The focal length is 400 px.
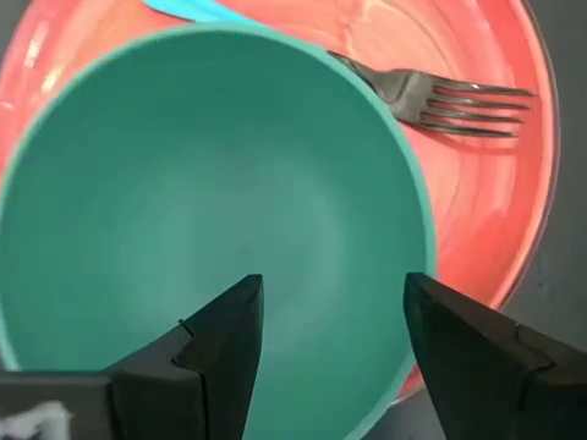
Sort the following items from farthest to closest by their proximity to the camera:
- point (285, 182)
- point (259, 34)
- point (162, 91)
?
point (285, 182)
point (162, 91)
point (259, 34)

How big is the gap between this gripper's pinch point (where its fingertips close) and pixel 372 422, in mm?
41

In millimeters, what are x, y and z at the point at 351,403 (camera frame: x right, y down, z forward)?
(18, 57, 123)

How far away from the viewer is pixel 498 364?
6.4 centimetres

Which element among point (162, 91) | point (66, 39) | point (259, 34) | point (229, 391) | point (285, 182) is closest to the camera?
point (229, 391)

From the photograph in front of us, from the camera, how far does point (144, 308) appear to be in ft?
0.564

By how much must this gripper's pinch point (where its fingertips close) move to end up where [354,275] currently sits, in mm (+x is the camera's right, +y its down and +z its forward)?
(13, 3, 47)

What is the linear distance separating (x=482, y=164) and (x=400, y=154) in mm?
67

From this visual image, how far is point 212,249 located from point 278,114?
0.225 feet

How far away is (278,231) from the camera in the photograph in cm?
17.7

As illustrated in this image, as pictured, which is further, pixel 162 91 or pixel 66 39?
pixel 66 39

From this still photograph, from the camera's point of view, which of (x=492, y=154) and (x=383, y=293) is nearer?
(x=383, y=293)

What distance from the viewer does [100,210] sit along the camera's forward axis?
6.53 inches

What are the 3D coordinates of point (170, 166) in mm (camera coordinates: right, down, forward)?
(-54, -23, 175)

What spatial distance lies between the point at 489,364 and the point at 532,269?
136 mm

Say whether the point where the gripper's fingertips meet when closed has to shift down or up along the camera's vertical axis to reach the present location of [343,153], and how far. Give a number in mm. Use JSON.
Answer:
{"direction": "up", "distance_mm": 44}

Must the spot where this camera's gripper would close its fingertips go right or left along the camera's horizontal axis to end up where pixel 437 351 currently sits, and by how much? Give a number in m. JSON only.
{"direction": "right", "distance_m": 0.020}

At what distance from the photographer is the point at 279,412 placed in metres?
0.138

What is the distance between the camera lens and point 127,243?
17.4 centimetres

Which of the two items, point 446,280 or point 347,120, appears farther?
point 446,280

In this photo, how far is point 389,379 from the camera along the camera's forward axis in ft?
0.378

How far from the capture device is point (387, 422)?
0.184m

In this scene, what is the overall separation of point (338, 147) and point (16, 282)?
0.415ft

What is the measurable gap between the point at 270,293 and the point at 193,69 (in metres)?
0.097

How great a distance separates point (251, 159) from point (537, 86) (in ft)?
0.394

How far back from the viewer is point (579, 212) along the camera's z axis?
0.585 ft

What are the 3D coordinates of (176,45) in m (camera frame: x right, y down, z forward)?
(-0.040, -0.059, 0.134)
